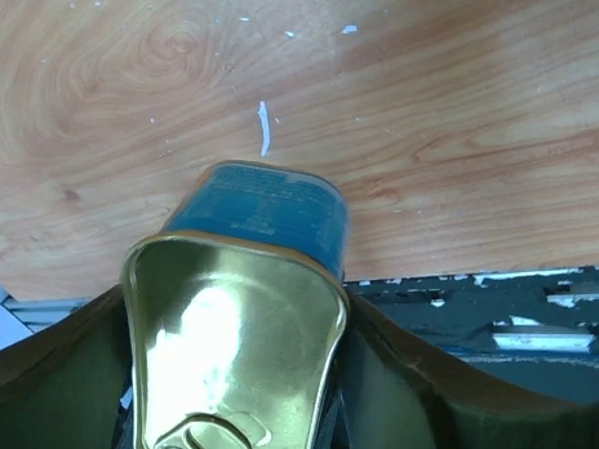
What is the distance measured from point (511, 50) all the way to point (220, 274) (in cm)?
13.2

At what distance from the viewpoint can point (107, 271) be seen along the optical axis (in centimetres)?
45.4

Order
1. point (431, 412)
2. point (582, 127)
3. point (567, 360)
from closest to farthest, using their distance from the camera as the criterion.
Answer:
point (431, 412)
point (582, 127)
point (567, 360)

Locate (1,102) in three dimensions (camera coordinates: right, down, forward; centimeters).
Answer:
(-20.7, -8.5, 33.2)

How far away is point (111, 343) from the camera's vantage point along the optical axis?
12.4 cm

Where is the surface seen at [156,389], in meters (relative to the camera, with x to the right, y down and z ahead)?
(-0.040, 0.046, 0.137)

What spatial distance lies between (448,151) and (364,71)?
4.9 centimetres

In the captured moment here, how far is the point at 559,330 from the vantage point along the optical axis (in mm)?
266

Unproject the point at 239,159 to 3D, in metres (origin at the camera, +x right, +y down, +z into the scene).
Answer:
(-0.033, -0.036, 0.274)

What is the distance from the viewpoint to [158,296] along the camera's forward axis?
123 millimetres

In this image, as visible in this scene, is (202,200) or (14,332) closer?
(202,200)

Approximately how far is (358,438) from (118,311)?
0.068m

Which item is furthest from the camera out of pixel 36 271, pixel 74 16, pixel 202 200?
pixel 36 271

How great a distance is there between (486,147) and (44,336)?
17.7 cm

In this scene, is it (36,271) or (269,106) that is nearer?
(269,106)

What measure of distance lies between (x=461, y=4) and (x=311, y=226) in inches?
4.12

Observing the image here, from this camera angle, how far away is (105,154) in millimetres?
323

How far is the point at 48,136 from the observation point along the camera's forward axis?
33.7cm

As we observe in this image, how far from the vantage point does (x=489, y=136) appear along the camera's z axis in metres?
0.206

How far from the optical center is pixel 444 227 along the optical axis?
0.248m

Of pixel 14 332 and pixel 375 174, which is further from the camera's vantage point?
pixel 14 332

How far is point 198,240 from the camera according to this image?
11.4 cm

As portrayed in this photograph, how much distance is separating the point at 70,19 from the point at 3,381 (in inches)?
9.13
